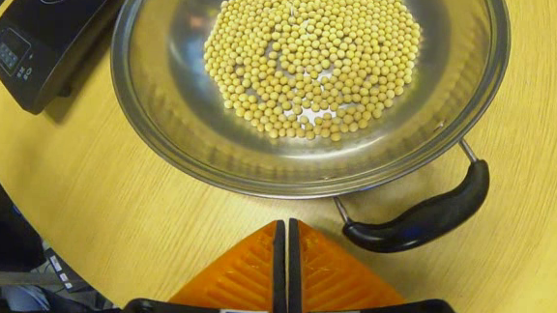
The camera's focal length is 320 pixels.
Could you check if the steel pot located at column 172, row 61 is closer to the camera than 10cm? no
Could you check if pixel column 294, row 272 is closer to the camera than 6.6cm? no
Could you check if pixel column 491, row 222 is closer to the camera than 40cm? yes
